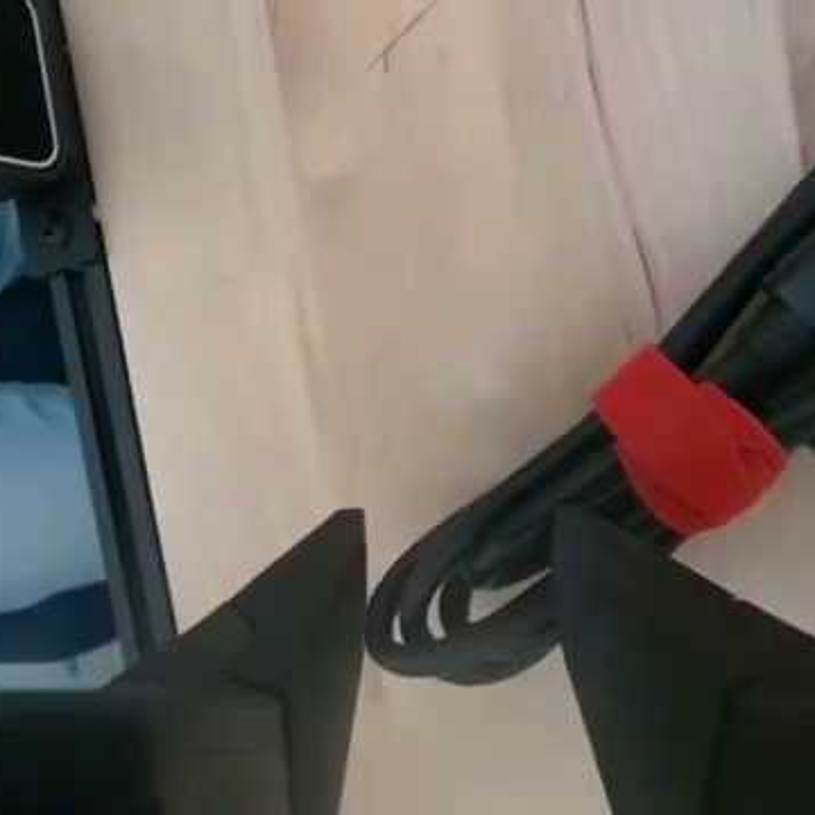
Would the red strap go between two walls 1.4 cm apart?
no

